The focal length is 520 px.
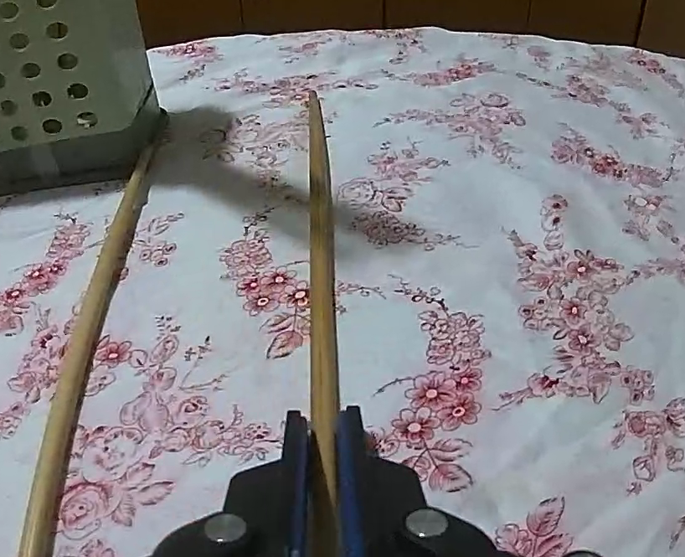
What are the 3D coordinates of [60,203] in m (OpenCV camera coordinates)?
(-0.126, -0.035, 0.205)

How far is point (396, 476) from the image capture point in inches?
3.50

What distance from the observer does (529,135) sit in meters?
0.236

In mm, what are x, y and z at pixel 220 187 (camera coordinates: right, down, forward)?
(-50, -38, 206)

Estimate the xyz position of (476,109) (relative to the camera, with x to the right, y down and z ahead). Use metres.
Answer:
(0.070, -0.088, 0.252)

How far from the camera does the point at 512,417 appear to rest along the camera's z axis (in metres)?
0.133

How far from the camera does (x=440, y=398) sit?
138mm

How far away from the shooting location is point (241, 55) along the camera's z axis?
29.9cm

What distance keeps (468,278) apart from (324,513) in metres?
0.092

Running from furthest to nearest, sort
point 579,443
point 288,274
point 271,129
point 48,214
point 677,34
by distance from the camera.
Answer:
point 677,34 > point 271,129 > point 48,214 > point 288,274 > point 579,443

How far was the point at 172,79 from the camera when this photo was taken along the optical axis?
0.922ft

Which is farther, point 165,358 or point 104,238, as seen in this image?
point 104,238

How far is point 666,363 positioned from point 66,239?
0.226m

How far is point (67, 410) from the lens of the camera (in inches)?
5.27

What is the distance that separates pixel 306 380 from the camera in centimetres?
14.3

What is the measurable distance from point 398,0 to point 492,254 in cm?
130.1

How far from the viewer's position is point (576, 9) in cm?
124.5

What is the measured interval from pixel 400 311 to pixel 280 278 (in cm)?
4.2

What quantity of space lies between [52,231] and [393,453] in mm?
163

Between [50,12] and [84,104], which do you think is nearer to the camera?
[50,12]

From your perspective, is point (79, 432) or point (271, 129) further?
point (271, 129)

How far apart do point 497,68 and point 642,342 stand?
20.7cm

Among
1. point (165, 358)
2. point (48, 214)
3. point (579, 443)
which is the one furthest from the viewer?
point (48, 214)
